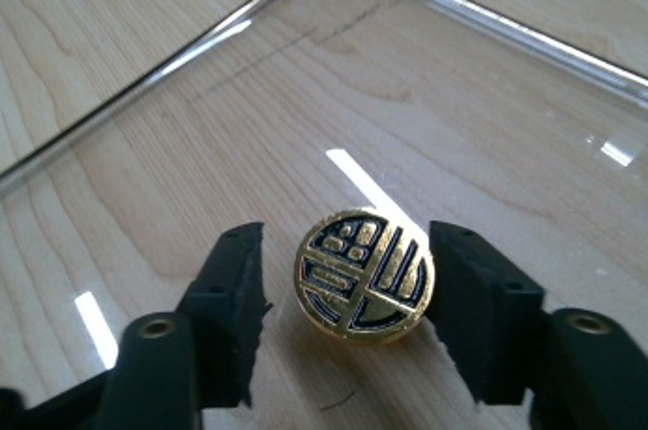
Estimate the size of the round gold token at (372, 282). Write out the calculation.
Actual span ≈ 3.1 cm
Endpoints: (300, 246), (424, 308)
Apparent span = √((424 - 300)² + (308 - 246)²) = 139 px
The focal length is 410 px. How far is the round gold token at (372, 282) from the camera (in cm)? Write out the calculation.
Distance = focal length × actual span / apparent span = 410 × 3.1 / 139 = 9.1 cm
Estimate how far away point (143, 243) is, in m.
0.134
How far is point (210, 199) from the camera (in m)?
0.140
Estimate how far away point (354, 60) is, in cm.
16.4
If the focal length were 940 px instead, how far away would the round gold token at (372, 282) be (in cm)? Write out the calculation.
Distance = focal length × actual span / apparent span = 940 × 3.1 / 139 = 21.0 cm
